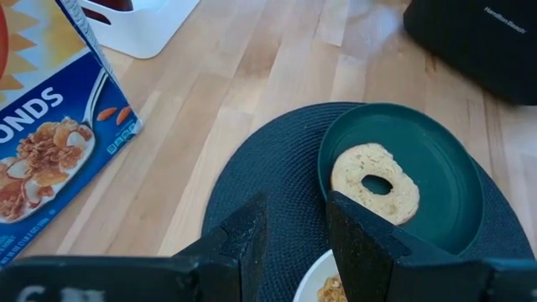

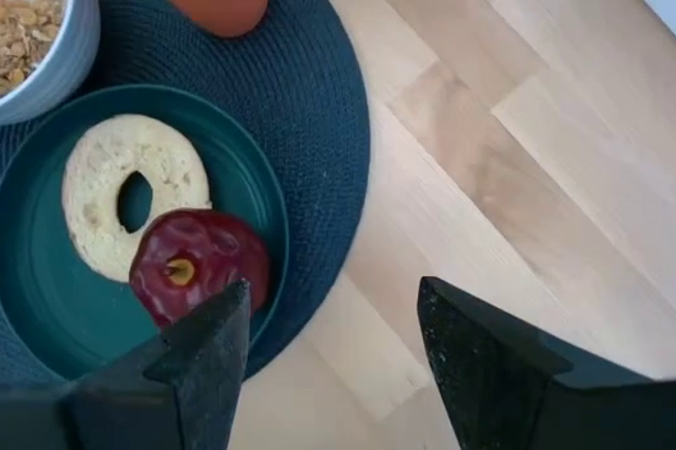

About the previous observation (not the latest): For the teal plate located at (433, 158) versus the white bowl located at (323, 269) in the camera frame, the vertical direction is up.
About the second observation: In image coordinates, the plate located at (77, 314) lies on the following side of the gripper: left.
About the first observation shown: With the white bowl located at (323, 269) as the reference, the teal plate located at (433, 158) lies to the right in the picture.
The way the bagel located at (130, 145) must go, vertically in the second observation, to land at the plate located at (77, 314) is down.
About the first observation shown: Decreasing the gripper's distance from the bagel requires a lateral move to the right.
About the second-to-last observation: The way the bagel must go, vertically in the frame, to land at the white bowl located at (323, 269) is down.
